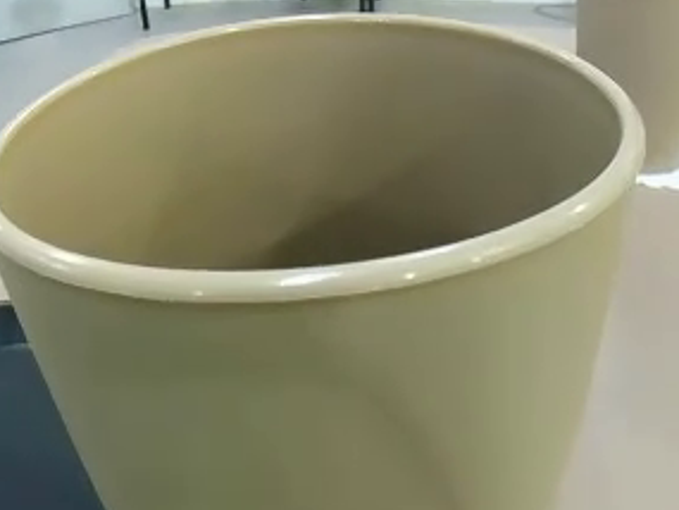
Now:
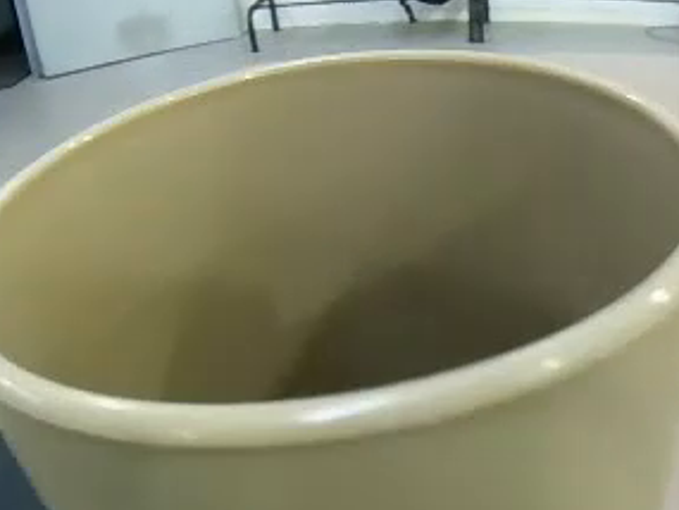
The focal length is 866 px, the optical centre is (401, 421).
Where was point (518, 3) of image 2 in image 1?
out of view
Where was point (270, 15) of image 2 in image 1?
out of view
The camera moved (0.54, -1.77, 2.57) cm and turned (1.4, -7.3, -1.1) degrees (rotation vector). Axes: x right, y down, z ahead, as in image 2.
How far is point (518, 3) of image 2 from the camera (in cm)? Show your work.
In image 1: out of view, so can't triangulate
Depth ≈ 356.6 cm
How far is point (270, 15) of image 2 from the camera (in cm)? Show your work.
In image 1: out of view, so can't triangulate
Depth ≈ 373.6 cm
